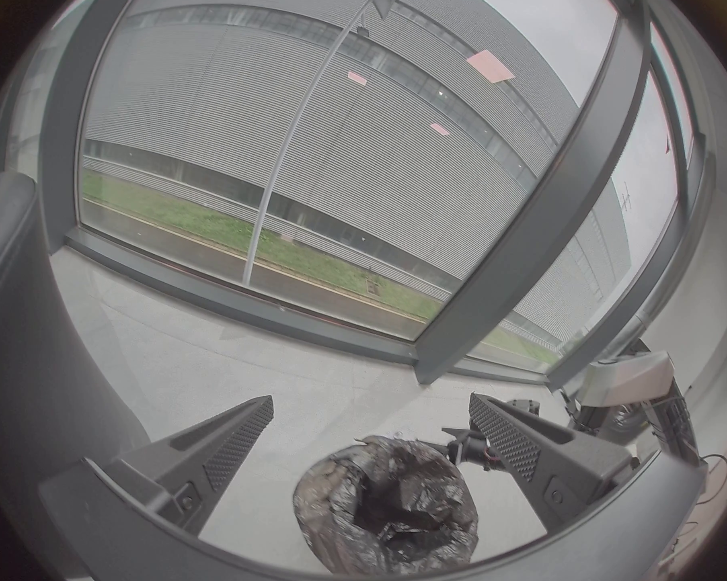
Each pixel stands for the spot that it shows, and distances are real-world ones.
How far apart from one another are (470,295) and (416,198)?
0.354m

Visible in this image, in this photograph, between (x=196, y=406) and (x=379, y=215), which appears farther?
(x=379, y=215)

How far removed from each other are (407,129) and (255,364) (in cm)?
68.6

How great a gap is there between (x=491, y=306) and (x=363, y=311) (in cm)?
40.5

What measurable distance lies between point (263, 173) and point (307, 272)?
289 millimetres

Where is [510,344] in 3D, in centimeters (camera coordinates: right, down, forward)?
(75.4, 27.6, 91.6)

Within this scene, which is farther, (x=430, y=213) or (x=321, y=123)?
(x=430, y=213)

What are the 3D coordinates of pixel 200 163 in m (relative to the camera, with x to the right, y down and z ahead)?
(-0.403, -0.315, 0.389)

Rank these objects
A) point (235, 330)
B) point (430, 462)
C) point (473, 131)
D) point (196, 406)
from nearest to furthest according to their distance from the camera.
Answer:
1. point (430, 462)
2. point (196, 406)
3. point (473, 131)
4. point (235, 330)

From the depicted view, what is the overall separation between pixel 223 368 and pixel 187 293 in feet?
0.805

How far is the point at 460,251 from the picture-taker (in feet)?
2.001

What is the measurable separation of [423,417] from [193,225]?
35.54 inches

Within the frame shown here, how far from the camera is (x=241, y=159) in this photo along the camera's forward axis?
407 millimetres

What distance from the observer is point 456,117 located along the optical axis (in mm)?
392

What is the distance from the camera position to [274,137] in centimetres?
39.2

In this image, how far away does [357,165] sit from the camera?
0.454 metres

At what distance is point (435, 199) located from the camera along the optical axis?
0.514m

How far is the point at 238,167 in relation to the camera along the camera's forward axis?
416 mm

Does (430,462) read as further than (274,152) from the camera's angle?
No

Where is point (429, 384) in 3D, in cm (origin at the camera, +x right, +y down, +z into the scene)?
(24.6, 35.3, 72.4)

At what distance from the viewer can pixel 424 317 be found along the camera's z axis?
748mm

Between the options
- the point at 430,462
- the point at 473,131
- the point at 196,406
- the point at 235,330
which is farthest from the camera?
the point at 235,330

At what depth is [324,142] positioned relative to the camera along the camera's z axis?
41.5cm
